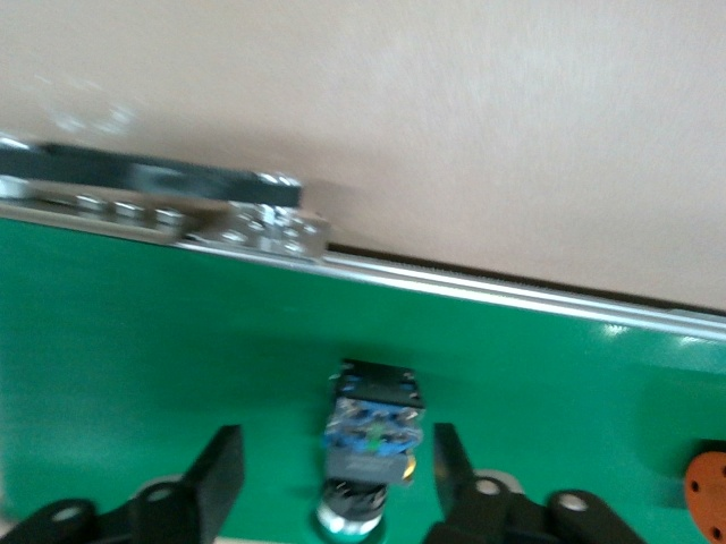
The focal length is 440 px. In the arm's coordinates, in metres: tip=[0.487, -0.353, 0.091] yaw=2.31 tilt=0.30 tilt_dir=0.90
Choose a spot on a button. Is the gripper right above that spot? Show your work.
Button: at (373, 425)
Where the gripper would land: (339, 432)
Gap right in the picture ≈ 0.014 m
Gap up in the picture ≈ 0.002 m
Picture right, in the arm's axes = (cos(yaw), sin(yaw)) = (cos(2.31), sin(2.31)) = (-0.674, 0.739)
Picture up, in the arm's axes = (-sin(yaw), cos(yaw)) = (-0.739, -0.674)
Move = gap right × picture right + gap up × picture up = 0.014 × (-0.674, 0.739) + 0.002 × (-0.739, -0.674) = (-0.011, 0.009) m
Goal = tip + move = (0.487, -0.353) + (-0.011, 0.009) = (0.476, -0.344) m
Length of the move = √((-0.011)² + 0.009²) = 0.014 m
Lined up (within 0.02 m)? 0.014 < 0.02, so yes
